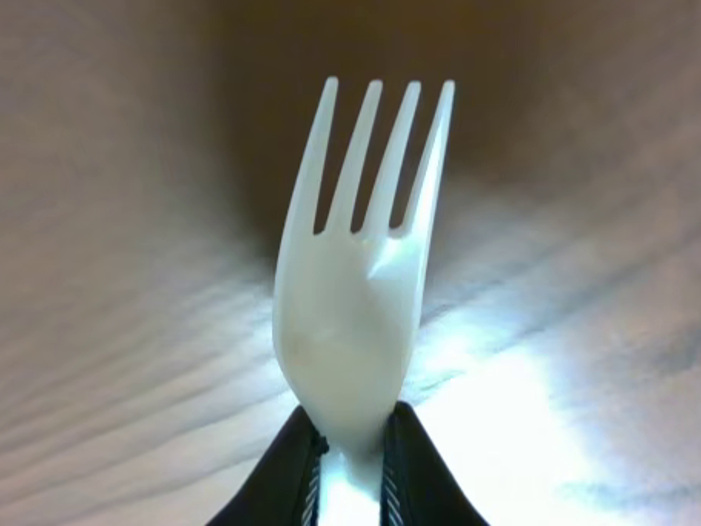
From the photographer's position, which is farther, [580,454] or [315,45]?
[580,454]

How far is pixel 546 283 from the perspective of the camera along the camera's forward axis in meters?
0.101

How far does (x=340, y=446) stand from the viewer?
0.098 m

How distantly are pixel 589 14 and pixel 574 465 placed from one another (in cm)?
9.7

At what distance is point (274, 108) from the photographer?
0.092 m

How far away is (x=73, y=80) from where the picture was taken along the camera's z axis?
0.093m

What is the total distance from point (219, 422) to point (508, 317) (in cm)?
7.3

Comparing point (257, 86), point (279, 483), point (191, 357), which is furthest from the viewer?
point (191, 357)

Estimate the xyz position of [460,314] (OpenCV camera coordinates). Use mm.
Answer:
(23, 11, 105)

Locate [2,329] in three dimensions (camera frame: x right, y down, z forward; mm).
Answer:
(-82, 16, 117)

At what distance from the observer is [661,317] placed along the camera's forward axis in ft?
0.334

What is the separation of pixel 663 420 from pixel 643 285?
3.5cm

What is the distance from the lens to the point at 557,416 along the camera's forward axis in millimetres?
113

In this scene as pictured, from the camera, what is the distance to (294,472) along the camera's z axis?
0.231ft

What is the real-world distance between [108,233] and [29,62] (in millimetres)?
35

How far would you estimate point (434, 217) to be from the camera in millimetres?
97

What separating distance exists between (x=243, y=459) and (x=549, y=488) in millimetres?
76

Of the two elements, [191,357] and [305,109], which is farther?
[191,357]

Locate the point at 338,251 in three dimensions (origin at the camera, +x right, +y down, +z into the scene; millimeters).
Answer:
(-2, -2, 98)

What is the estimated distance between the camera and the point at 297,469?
0.071 m

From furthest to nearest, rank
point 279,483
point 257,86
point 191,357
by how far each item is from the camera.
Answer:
point 191,357, point 257,86, point 279,483
